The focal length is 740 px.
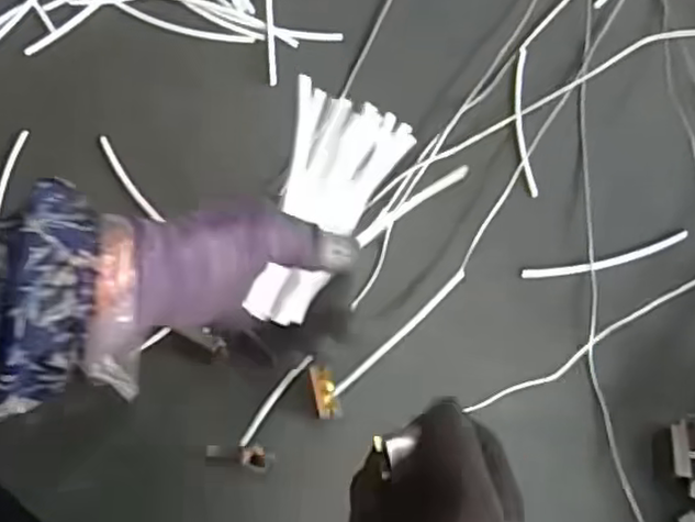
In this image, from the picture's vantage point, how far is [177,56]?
591mm

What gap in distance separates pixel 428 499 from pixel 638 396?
0.215 m

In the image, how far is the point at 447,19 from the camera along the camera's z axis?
0.616m

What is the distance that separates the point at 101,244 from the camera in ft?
1.205

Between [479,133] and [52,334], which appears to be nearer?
[52,334]

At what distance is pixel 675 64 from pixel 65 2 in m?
0.484

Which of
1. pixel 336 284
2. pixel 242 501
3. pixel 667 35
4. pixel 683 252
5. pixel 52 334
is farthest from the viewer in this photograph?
pixel 667 35

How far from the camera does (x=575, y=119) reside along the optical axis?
1.876 feet

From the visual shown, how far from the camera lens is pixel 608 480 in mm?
473

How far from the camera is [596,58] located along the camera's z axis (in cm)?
58.3

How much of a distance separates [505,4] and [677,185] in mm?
199

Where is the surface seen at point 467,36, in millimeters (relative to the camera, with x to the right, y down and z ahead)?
(96, -179, 603)

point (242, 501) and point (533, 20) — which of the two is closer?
point (242, 501)

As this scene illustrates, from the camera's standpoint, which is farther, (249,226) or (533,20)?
(533,20)

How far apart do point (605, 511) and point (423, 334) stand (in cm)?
16.4

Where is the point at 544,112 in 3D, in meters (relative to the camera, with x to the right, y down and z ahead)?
(0.149, -0.112, 0.572)

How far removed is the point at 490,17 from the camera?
607 mm

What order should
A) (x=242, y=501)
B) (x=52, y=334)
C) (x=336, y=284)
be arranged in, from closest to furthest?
(x=52, y=334)
(x=336, y=284)
(x=242, y=501)

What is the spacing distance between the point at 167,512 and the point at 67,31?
0.384 m

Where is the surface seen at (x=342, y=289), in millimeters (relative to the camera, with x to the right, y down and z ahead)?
(-3, 16, 409)

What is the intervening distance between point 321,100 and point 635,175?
0.895ft

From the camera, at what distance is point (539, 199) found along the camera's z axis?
55.3 centimetres

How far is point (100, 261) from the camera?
1.193ft
